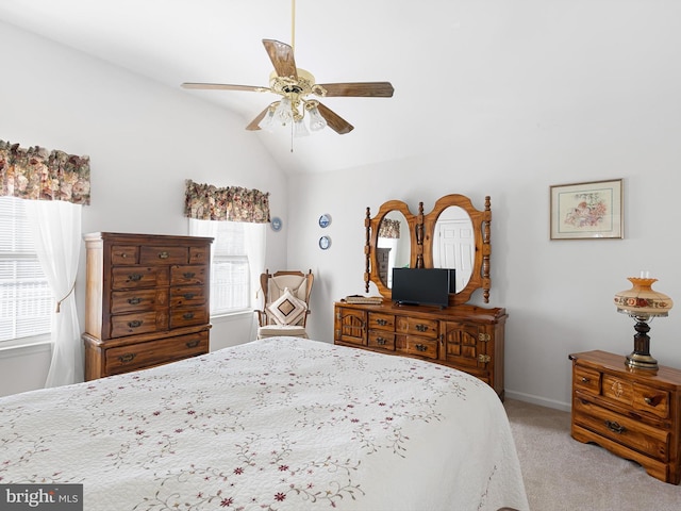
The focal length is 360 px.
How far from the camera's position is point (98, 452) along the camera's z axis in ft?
3.56

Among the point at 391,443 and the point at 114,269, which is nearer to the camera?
the point at 391,443

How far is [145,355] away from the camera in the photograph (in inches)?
122

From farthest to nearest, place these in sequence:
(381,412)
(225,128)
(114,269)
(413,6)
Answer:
(225,128) > (114,269) > (413,6) > (381,412)

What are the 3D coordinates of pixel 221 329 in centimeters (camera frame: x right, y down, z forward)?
(-145, 90, 435)

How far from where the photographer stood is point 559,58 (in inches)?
106

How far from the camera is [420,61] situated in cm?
297

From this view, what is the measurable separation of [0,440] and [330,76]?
3231 mm

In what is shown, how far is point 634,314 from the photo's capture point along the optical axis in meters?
2.47

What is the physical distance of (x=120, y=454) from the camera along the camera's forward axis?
1.08m

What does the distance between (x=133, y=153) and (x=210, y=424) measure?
10.4ft

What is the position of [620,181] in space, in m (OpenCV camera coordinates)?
(2.34, -0.62, 2.98)

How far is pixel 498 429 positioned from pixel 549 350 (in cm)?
211

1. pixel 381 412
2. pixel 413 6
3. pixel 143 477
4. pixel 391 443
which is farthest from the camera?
pixel 413 6

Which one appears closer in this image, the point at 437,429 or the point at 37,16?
the point at 437,429

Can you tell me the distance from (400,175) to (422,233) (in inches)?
31.1

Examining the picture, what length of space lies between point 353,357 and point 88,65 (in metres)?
3.45

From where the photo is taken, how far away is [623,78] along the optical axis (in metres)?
2.69

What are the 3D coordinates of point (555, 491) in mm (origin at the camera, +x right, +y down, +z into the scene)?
(1274, 1394, 2111)

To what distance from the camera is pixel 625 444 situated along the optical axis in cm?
241

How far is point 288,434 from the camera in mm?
1201

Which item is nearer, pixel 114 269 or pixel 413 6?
pixel 413 6

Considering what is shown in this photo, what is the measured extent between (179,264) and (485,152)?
3.20 meters
